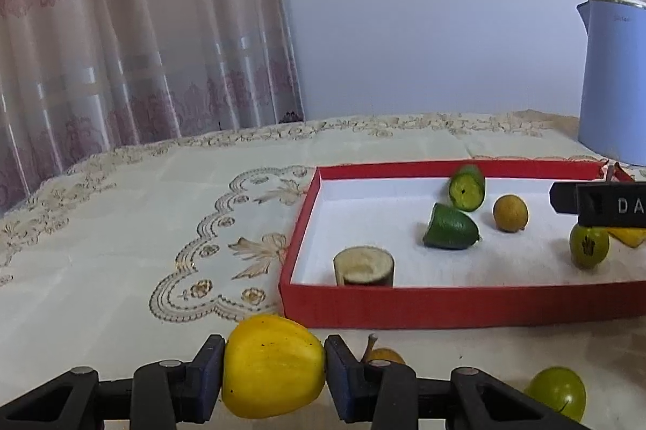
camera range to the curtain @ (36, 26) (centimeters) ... 70
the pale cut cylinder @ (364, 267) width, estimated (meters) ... 0.04
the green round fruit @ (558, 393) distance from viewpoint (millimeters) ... 133
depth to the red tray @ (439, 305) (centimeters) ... 21
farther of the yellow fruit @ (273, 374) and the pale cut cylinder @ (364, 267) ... pale cut cylinder
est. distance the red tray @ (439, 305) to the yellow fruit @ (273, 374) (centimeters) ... 12
